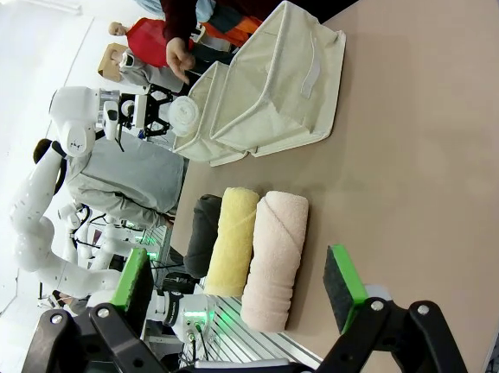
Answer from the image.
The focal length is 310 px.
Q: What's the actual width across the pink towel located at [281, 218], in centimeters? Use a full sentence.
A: For the pink towel located at [281, 218], the width is 7.2 cm.
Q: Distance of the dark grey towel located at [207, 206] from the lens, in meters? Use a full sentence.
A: The estimated depth of the dark grey towel located at [207, 206] from the camera is 0.749 m.
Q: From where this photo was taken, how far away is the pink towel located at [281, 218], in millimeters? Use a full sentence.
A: The pink towel located at [281, 218] lies at roughly 458 mm from the camera.
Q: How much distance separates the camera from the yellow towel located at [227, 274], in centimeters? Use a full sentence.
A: From where the picture was taken, the yellow towel located at [227, 274] is about 57.7 cm away.
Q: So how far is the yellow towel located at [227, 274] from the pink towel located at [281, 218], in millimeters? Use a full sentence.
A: The Euclidean distance from the yellow towel located at [227, 274] to the pink towel located at [281, 218] measures 194 mm.
